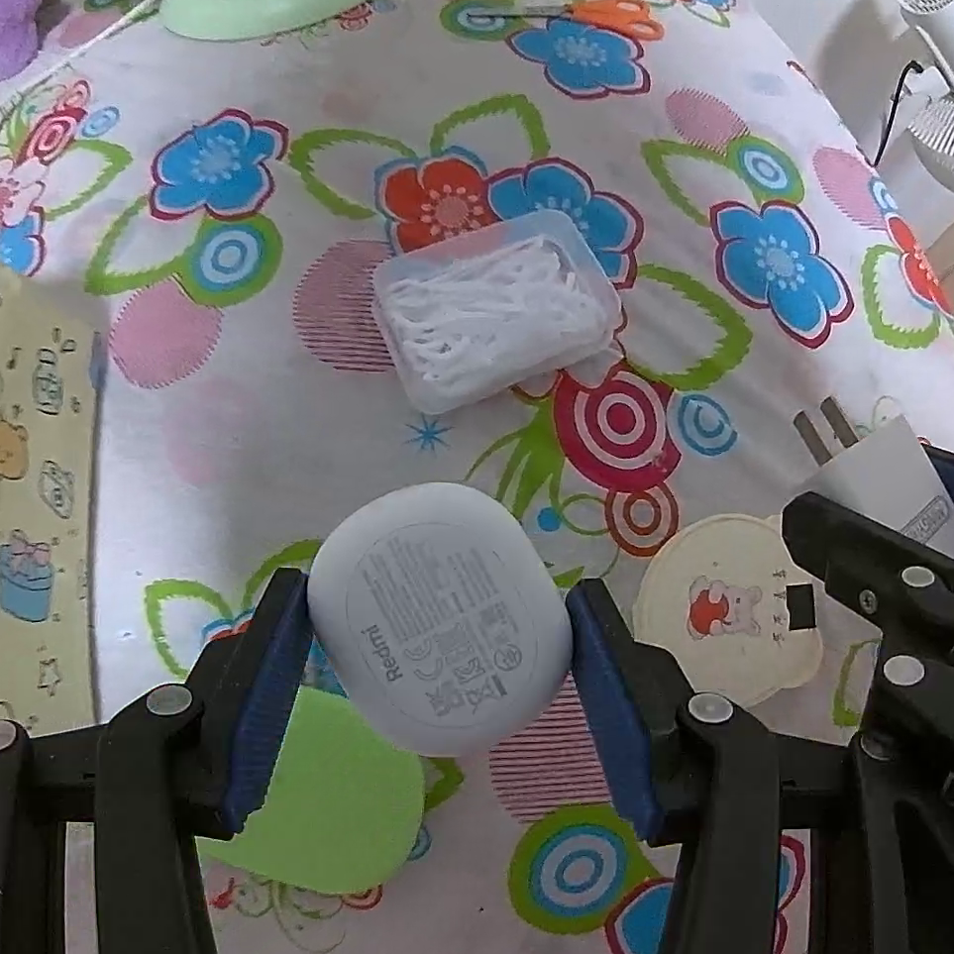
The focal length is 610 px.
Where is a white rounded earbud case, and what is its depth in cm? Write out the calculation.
Pixel: (441, 620)
Opposite edges: (338, 680), (540, 559)
Size in pixels = sqrt((540 - 338)^2 + (680 - 559)^2) = 235 px
Actual size ≈ 4.4 cm
Depth = focal length * actual size / size in pixels = 610 * 4.4 / 235 = 11.4 cm
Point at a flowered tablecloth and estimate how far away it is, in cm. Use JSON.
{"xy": [251, 432], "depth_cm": 23.1}
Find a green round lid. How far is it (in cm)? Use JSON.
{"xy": [330, 813], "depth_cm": 17.2}
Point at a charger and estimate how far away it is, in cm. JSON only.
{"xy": [880, 477], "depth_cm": 11.9}
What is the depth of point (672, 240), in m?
0.26
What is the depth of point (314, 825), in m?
0.17
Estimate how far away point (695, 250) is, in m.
0.26
